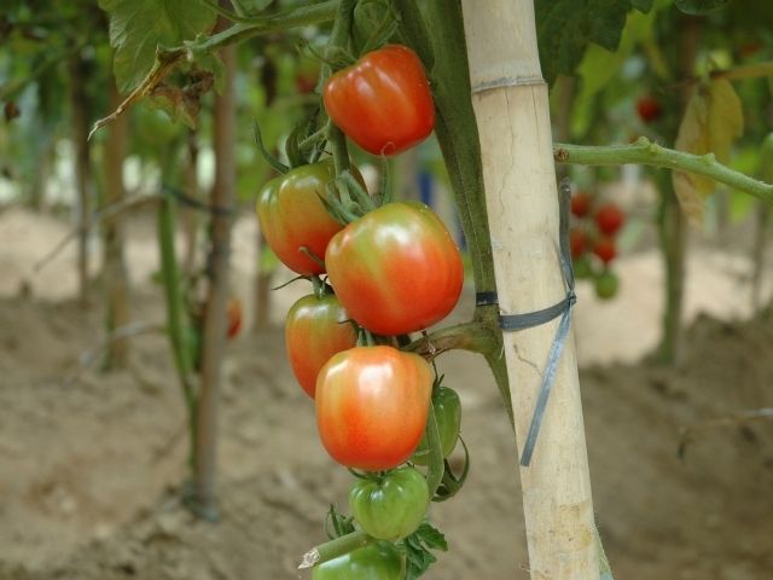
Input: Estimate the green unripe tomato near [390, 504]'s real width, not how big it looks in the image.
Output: 37 millimetres
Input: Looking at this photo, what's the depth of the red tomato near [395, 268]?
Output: 684 millimetres
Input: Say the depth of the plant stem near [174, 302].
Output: 1480 millimetres
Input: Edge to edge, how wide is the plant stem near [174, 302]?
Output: 14 millimetres
